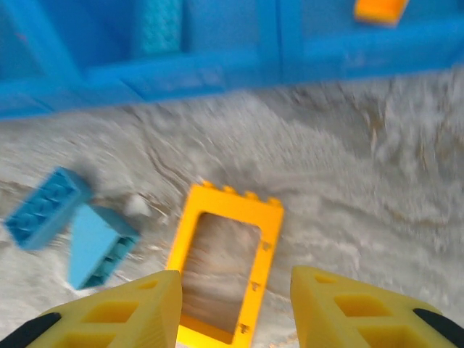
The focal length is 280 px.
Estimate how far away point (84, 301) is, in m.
0.070
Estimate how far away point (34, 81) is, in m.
0.210
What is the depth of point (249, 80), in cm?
20.1
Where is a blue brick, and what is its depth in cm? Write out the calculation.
Position in the image: (47, 209)
Edges: (31, 193), (64, 226)
Apparent span = √((64 - 31)² + (226 - 193)²) = 47 px
Real span ≈ 3.7 cm
Depth = focal length · real span / apparent span = 280 · 3.7 / 47 = 22.0 cm
